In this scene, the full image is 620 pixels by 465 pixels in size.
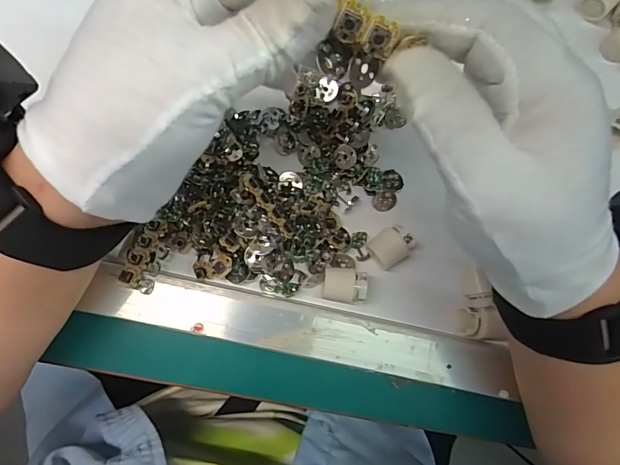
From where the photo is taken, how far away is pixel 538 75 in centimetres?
13.7

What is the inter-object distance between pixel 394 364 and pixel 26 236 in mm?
201

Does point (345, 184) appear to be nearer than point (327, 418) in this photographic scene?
Yes

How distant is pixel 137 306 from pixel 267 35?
8.59 inches

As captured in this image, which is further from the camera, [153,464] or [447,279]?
[447,279]

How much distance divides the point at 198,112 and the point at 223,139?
111mm

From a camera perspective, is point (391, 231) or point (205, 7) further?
point (391, 231)

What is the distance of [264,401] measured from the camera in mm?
354

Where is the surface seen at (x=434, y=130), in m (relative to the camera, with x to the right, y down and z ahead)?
(0.042, -0.035, 0.144)

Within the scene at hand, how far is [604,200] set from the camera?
0.152 m

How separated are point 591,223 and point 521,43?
0.222 feet

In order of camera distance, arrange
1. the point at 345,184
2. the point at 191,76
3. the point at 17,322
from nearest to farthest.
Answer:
the point at 191,76 < the point at 17,322 < the point at 345,184

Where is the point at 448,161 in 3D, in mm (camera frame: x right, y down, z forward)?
(46, -24, 143)

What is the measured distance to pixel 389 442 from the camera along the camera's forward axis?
0.358 meters

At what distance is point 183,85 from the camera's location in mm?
128

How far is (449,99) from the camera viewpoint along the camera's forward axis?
14.2cm

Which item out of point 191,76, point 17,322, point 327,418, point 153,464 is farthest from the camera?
point 327,418

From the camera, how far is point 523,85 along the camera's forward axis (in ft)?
0.459

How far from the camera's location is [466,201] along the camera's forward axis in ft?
0.478

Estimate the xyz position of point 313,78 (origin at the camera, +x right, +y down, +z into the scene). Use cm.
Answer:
(0.2, -9.8, 26.6)

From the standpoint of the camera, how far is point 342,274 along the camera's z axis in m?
0.256

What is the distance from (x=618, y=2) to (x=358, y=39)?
26.8 centimetres

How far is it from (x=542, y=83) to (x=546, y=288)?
7.9 cm
